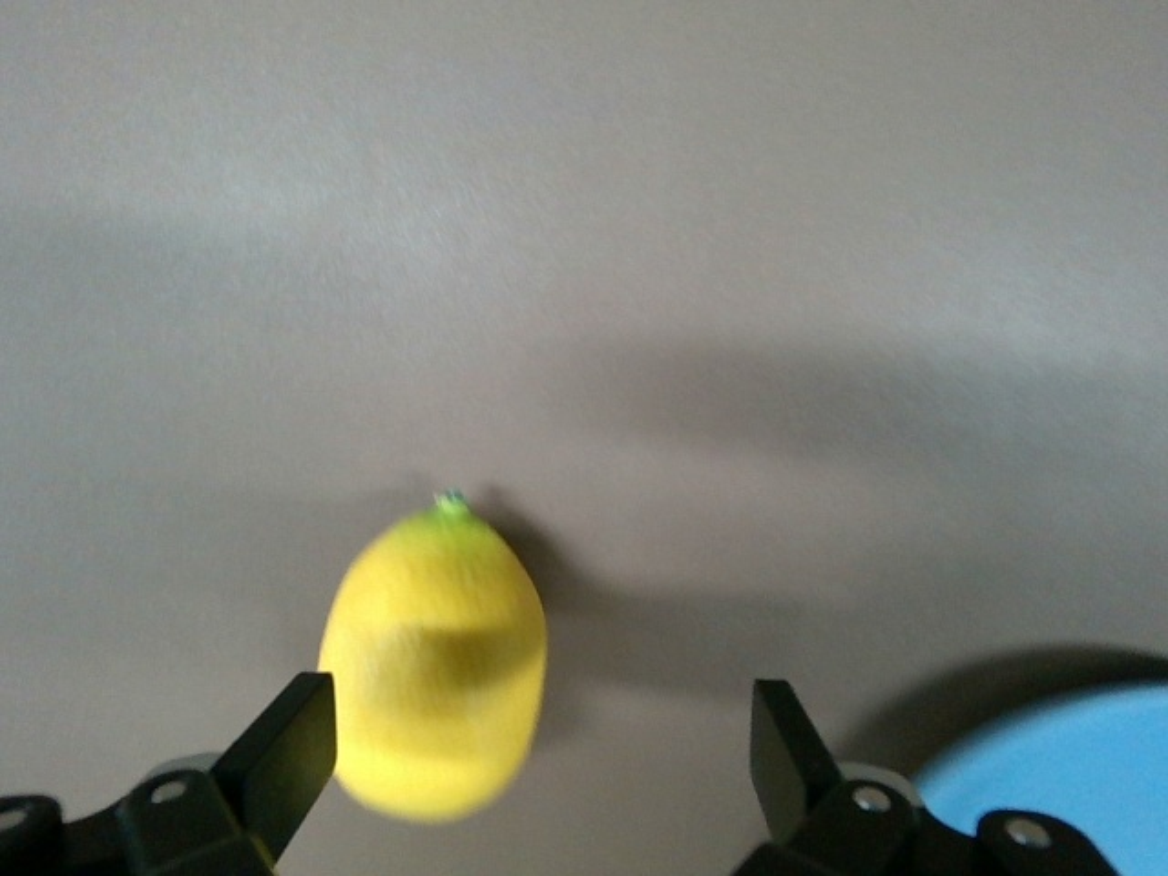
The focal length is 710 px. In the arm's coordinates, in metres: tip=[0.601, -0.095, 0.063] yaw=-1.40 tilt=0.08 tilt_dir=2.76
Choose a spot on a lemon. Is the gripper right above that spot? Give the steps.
Lemon: pixel (433, 661)
Spot straight below the gripper: (566, 605)
Gap right in the picture ≈ -0.028 m
Gap up in the picture ≈ 0.007 m (as if seen from straight overhead; perspective puts the point's pixel below the landing spot)
Picture right, in the arm's axes = (cos(yaw), sin(yaw)) = (cos(-1.40), sin(-1.40)) = (0.170, -0.985)
Picture up, in the arm's axes = (-sin(yaw), cos(yaw)) = (0.985, 0.170)
Move = gap right * picture right + gap up * picture up = -0.028 * (0.170, -0.985) + 0.007 * (0.985, 0.170) = (0.002, 0.029) m
New position = tip + move = (0.601, -0.095) + (0.002, 0.029) = (0.603, -0.066) m
Distance to move = sqrt(0.002^2 + 0.029^2) = 0.029 m
Lined up (within 0.02 m)? 0.029 >= 0.02, so no
